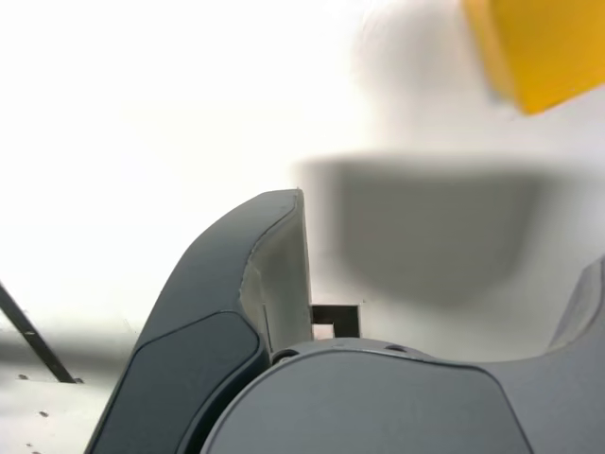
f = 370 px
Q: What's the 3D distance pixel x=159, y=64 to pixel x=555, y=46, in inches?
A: 6.4
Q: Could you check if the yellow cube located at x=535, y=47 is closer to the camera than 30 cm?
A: yes
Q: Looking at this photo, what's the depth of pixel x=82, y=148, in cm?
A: 20.1
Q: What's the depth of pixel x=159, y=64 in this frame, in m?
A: 0.169
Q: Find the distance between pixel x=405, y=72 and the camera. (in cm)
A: 15.3
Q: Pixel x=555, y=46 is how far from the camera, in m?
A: 0.135
